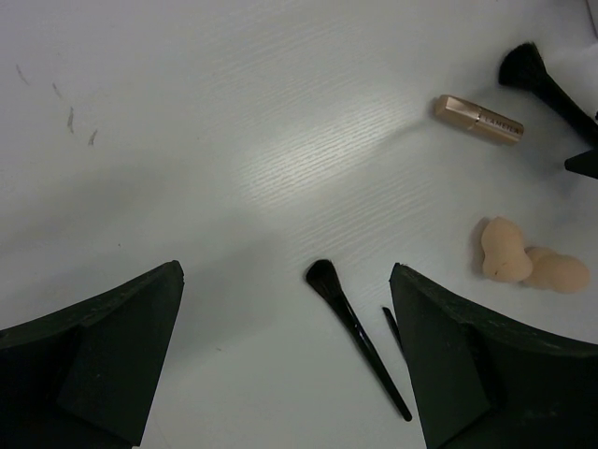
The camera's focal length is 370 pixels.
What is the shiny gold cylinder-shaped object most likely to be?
A lipstick tube
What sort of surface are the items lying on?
A plain whitish tabletop
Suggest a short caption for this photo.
Makeup items on a pale table
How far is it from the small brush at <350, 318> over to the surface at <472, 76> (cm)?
Roughly 23.3 centimetres in a straight line.
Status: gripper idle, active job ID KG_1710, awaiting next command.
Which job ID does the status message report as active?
KG_1710
